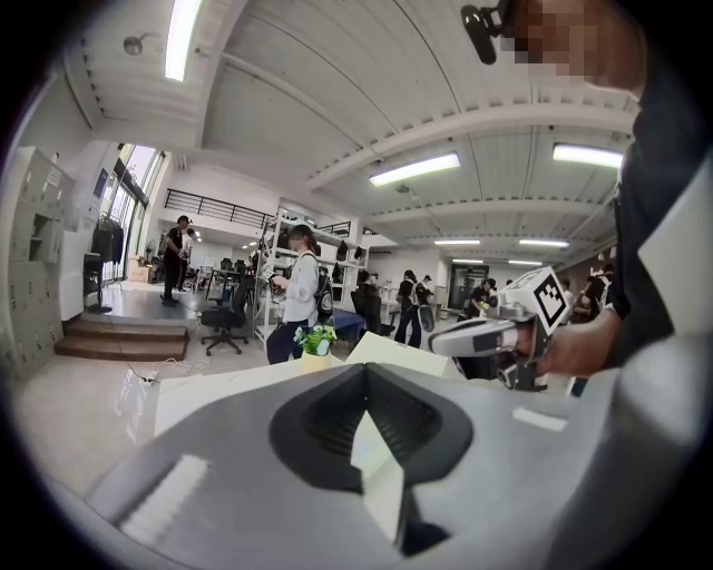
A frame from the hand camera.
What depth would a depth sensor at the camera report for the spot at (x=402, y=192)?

2.27 m.

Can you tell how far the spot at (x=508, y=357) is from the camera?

0.18 m.

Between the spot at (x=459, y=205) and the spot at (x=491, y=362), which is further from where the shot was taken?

The spot at (x=459, y=205).

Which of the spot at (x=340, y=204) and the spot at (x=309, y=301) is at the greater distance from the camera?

The spot at (x=340, y=204).

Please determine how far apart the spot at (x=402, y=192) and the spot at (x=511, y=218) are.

2.80 m.

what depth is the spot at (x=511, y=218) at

2.84 m.

